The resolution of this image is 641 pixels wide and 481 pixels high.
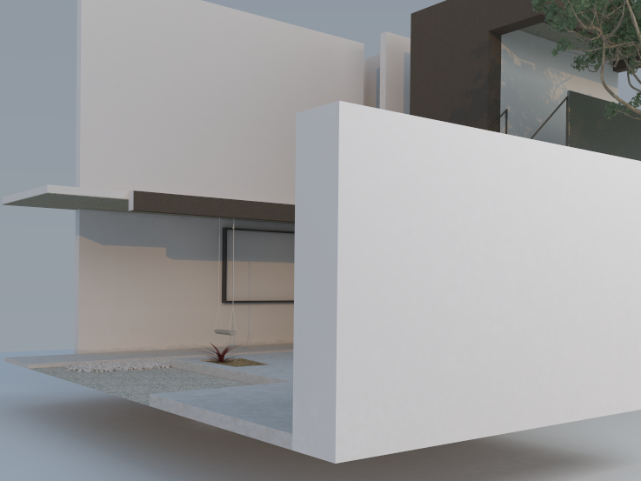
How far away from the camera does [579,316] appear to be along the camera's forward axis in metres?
6.59

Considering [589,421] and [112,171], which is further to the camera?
[112,171]

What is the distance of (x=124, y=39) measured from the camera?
12287mm

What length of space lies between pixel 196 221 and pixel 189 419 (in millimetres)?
3975

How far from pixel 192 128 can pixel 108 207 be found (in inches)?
90.3

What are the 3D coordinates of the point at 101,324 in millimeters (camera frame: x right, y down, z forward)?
(-3369, 1301, 11845)

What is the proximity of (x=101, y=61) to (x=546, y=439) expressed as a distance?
8.49 metres

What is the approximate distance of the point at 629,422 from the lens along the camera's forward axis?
393 inches

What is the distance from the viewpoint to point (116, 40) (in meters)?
12.2

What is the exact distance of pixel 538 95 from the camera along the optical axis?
1287 centimetres

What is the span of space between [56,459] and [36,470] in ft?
1.52

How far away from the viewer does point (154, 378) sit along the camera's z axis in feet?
30.0

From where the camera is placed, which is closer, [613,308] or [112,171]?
[613,308]

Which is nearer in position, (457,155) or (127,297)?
(457,155)

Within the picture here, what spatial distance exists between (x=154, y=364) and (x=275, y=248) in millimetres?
3972

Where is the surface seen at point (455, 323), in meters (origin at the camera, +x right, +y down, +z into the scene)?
(1.00, 0.61, 5.64)

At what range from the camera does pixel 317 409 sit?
510cm

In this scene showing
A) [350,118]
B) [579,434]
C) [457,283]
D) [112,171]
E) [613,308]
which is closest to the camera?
[350,118]

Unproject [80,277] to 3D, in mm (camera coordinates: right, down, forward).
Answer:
(-3624, 570, 11688)

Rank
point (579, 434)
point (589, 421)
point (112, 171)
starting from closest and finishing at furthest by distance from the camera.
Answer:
1. point (579, 434)
2. point (589, 421)
3. point (112, 171)

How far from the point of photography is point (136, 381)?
29.2ft

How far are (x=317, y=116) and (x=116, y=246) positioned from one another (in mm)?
7557

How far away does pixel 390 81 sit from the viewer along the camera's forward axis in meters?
14.5
